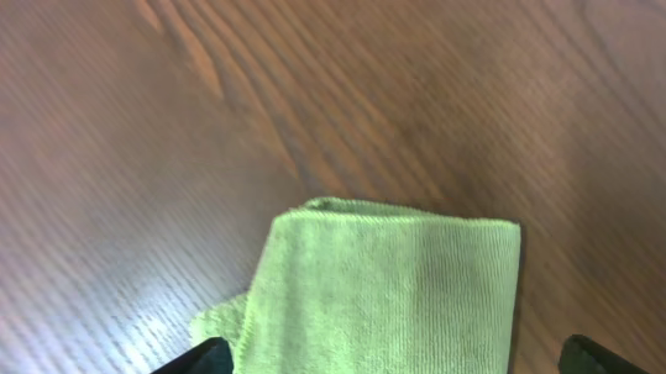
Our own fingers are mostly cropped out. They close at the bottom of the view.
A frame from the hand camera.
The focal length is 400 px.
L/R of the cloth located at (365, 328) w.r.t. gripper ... left
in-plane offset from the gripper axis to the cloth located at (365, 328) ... left by 1.5 cm and down by 8.0 cm
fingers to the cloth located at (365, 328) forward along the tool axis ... 11.0 cm
